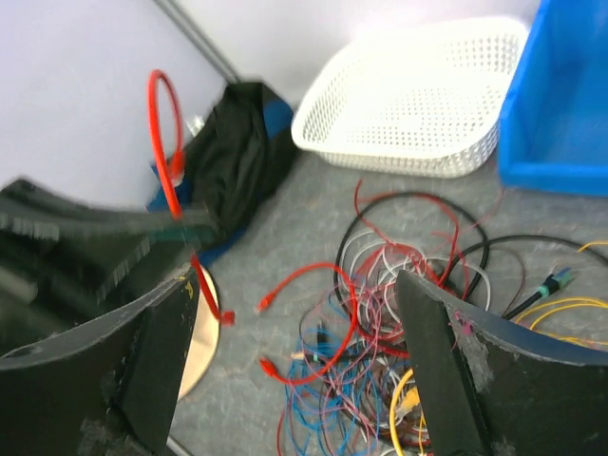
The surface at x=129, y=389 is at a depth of 4 in.
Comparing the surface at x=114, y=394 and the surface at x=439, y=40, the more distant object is the surface at x=439, y=40.
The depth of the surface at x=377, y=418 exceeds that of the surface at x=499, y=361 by 14 in.
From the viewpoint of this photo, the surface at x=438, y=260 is 19 in away.
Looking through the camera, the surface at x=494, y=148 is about 20 in away.
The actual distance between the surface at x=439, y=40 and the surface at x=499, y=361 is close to 25 in.
